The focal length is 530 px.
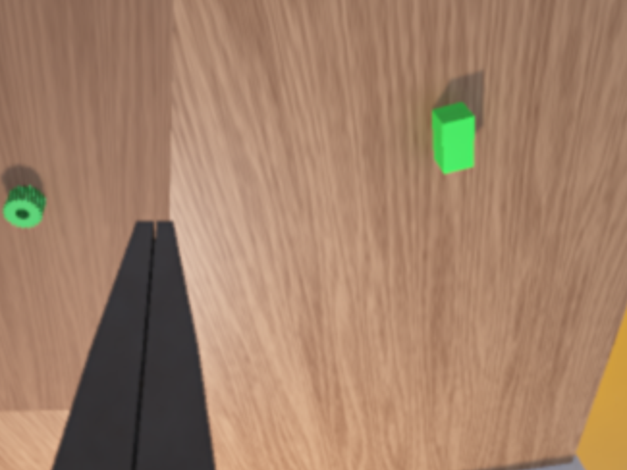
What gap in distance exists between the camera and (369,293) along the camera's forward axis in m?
0.573

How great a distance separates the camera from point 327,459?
2.687ft

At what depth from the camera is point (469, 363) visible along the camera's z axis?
0.696 meters

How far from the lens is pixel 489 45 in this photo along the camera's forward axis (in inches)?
15.67

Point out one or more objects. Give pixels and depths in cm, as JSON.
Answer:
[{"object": "gear", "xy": [24, 207], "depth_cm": 38.5}, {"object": "block", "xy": [454, 137], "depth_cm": 42.3}]

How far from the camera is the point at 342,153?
439 mm
